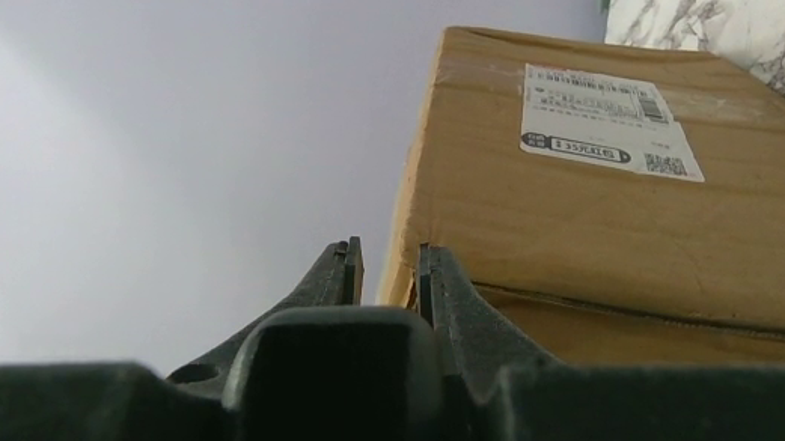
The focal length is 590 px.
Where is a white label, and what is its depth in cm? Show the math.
Pixel: (591, 118)
Endpoints: (522, 107), (684, 134)
Size in the image = √((684 - 522)² + (134 - 107)²) = 164 px
Physical size ≈ 8.5 cm
Distance = focal length · physical size / size in the image = 590 · 8.5 / 164 = 30.6 cm
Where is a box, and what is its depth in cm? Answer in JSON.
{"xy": [755, 229], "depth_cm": 23.7}
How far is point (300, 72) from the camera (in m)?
0.834
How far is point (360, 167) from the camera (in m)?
0.831
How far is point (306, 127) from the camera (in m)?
0.833
